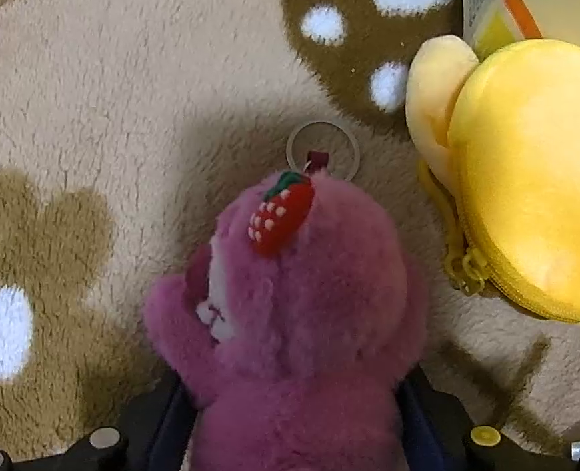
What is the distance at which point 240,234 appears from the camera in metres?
0.086

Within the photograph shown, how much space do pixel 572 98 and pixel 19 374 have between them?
197mm

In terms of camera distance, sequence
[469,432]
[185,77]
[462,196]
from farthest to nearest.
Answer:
[185,77] → [462,196] → [469,432]

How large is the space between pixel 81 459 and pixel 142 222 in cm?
8.0

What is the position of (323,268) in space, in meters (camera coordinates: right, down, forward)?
(0.007, 0.007, 0.084)

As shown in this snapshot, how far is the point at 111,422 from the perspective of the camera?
0.379ft

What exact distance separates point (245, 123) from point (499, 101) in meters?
0.080

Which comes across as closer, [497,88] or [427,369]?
[497,88]

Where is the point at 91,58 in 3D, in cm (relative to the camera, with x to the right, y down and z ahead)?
(-7.9, -7.1, 13.9)

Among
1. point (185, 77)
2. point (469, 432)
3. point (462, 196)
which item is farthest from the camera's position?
point (185, 77)

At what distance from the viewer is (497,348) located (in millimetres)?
119

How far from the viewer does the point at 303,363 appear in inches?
3.37

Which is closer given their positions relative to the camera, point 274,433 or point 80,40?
point 274,433

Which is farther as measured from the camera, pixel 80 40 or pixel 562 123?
pixel 80 40

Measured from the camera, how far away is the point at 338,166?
131 millimetres

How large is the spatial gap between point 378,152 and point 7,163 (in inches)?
5.53

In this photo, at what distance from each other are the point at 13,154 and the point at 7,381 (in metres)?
0.087

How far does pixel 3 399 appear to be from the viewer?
0.116 meters

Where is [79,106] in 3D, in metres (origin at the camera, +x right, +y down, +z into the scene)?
(-0.079, -0.049, 0.136)

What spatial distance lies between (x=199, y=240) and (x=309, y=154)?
0.045 meters

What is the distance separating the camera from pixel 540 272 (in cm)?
9.3

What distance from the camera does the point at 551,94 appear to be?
0.293 feet

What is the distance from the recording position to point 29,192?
13.1 centimetres
